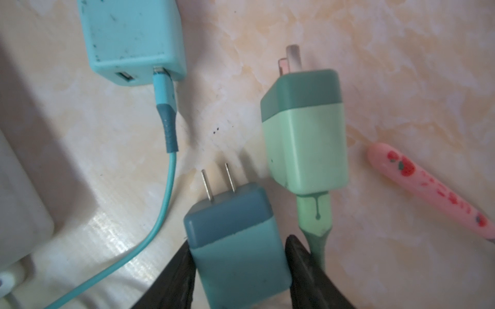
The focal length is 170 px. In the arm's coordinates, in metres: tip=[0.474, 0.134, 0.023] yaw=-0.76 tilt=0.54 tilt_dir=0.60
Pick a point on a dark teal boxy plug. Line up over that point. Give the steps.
Dark teal boxy plug: at (235, 241)
Where the gripper would land: (242, 247)
Offset right in the image ≈ -0.006 m
Offset up in the image ≈ 0.011 m
Image right, in the arm's axes = (cos(yaw), sin(yaw)) = (cos(-0.76), sin(-0.76)) = (0.725, -0.689)
Image up, in the arm's axes = (-sin(yaw), cos(yaw)) = (0.689, 0.725)
Move = offset right × image right + offset up × image up = -0.006 × (0.725, -0.689) + 0.011 × (0.689, 0.725) = (0.003, 0.012) m
Target = tip + move = (0.474, 0.134) + (0.003, 0.012) = (0.477, 0.146) m
Length of the move = √(0.003² + 0.012²) = 0.012 m
Lined up before the move (within 0.02 m)? 0.012 < 0.02, so yes
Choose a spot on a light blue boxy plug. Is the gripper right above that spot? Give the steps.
Light blue boxy plug: at (134, 40)
Where the gripper would land: (242, 247)
Offset right in the image ≈ -0.051 m
Offset up in the image ≈ 0.093 m
Image right, in the arm's axes = (cos(yaw), sin(yaw)) = (cos(-0.76), sin(-0.76)) = (0.725, -0.689)
Image up, in the arm's axes = (-sin(yaw), cos(yaw)) = (0.689, 0.725)
Move = offset right × image right + offset up × image up = -0.051 × (0.725, -0.689) + 0.093 × (0.689, 0.725) = (0.027, 0.103) m
Target = tip + move = (0.474, 0.134) + (0.027, 0.103) = (0.501, 0.237) m
Length of the move = √(0.027² + 0.103²) = 0.106 m
Lined up (within 0.02 m)? 0.106 ≥ 0.02, so no
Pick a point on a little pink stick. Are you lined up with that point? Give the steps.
Little pink stick: at (428, 187)
Where the gripper would land: (242, 247)
Offset right in the image ≈ 0.108 m
Offset up in the image ≈ 0.031 m
Image right, in the arm's axes = (cos(yaw), sin(yaw)) = (cos(-0.76), sin(-0.76)) = (0.725, -0.689)
Image up, in the arm's axes = (-sin(yaw), cos(yaw)) = (0.689, 0.725)
Move = offset right × image right + offset up × image up = 0.108 × (0.725, -0.689) + 0.031 × (0.689, 0.725) = (0.100, -0.052) m
Target = tip + move = (0.474, 0.134) + (0.100, -0.052) = (0.574, 0.082) m
Length of the move = √(0.100² + (-0.052)²) = 0.113 m
Lined up (within 0.02 m)? 0.113 ≥ 0.02, so no
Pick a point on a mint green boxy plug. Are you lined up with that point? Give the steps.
Mint green boxy plug: at (305, 144)
Where the gripper would land: (242, 247)
Offset right in the image ≈ 0.020 m
Offset up in the image ≈ 0.051 m
Image right, in the arm's axes = (cos(yaw), sin(yaw)) = (cos(-0.76), sin(-0.76)) = (0.725, -0.689)
Image up, in the arm's axes = (-sin(yaw), cos(yaw)) = (0.689, 0.725)
Move = offset right × image right + offset up × image up = 0.020 × (0.725, -0.689) + 0.051 × (0.689, 0.725) = (0.050, 0.023) m
Target = tip + move = (0.474, 0.134) + (0.050, 0.023) = (0.524, 0.157) m
Length of the move = √(0.050² + 0.023²) = 0.055 m
Lined up (within 0.02 m)? 0.055 ≥ 0.02, so no
